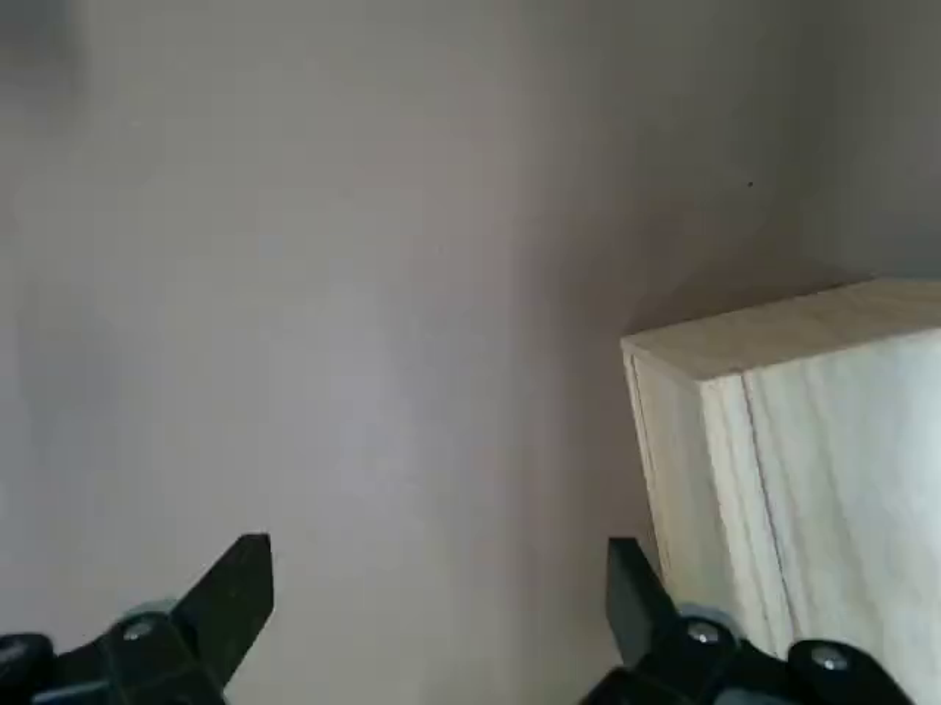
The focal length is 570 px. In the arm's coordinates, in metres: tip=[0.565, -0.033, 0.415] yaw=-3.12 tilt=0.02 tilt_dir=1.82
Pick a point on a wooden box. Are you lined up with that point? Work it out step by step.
Wooden box: pixel (788, 414)
Spot straight below the gripper: (470, 352)
Gap right in the image ≈ 0.205 m
Gap up in the image ≈ -0.012 m
Image right, in the arm's axes = (cos(yaw), sin(yaw)) = (cos(-3.12), sin(-3.12)) = (-1.000, -0.022)
Image up, in the arm's axes = (-sin(yaw), cos(yaw)) = (0.022, -1.000)
Move = gap right * image right + gap up * image up = 0.205 * (-1.000, -0.022) + (-0.012) * (0.022, -1.000) = (-0.205, 0.007) m
Goal = tip + move = (0.565, -0.033) + (-0.205, 0.007) = (0.360, -0.026) m
Distance to move = sqrt((-0.205)^2 + 0.007^2) = 0.205 m
Lined up (within 0.02 m)? 0.205 >= 0.02, so no
